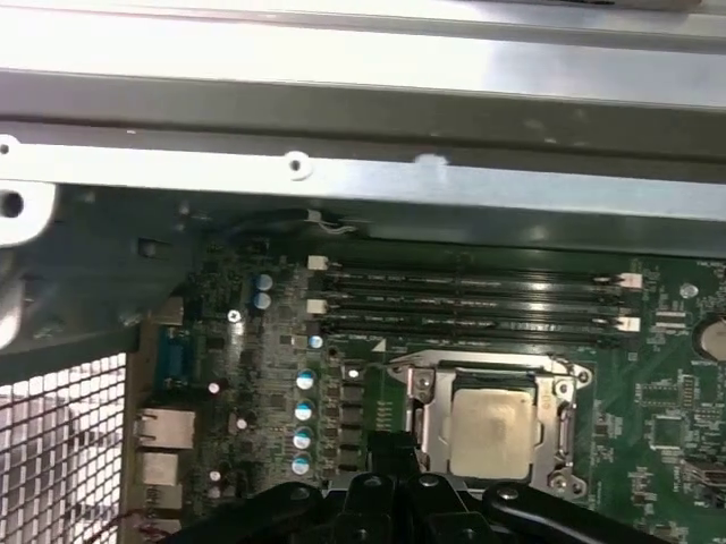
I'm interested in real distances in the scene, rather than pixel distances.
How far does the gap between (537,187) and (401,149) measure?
2.4 cm

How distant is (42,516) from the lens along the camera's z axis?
0.138m

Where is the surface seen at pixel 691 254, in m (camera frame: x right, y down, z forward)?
(0.164, -0.011, 0.221)

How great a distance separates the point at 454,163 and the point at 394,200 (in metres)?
0.012

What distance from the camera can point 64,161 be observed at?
0.076 m

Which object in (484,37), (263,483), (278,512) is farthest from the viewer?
(484,37)

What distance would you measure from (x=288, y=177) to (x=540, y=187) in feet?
0.141

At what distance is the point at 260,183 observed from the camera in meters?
0.077

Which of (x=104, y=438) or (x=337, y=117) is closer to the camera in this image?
(x=337, y=117)

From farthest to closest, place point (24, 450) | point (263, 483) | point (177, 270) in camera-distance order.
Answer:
point (263, 483) → point (177, 270) → point (24, 450)

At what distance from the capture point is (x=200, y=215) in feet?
0.553

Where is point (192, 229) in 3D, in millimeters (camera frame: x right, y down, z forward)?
(-65, -18, 173)

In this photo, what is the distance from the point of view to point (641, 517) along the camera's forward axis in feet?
0.736

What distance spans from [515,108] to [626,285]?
16.9 cm

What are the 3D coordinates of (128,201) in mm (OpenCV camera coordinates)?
(-64, -21, 123)

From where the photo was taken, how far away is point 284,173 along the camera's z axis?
76 mm

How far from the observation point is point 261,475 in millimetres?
223

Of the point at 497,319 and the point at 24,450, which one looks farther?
the point at 497,319

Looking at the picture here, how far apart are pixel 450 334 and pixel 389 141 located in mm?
161

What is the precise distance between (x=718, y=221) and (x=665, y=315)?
17.6cm

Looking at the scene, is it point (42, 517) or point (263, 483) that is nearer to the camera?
point (42, 517)

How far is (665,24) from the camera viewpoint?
0.831 feet

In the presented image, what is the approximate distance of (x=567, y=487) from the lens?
219mm
